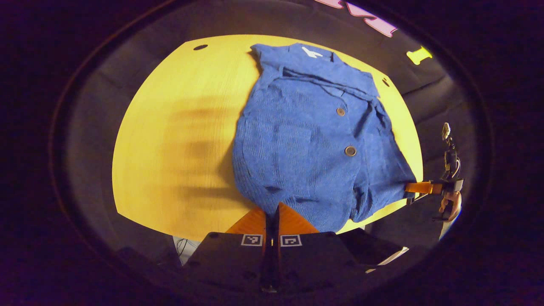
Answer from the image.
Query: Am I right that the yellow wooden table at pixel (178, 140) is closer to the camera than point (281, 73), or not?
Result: Yes.
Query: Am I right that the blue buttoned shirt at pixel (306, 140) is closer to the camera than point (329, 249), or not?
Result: No.
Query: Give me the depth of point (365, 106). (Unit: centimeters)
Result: 28.7 cm.
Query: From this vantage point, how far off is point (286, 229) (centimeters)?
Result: 8.7 cm.
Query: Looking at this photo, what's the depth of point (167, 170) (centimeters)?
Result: 20.2 cm.
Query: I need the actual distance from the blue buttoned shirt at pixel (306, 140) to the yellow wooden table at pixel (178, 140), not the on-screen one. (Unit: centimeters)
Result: 24.2 cm.
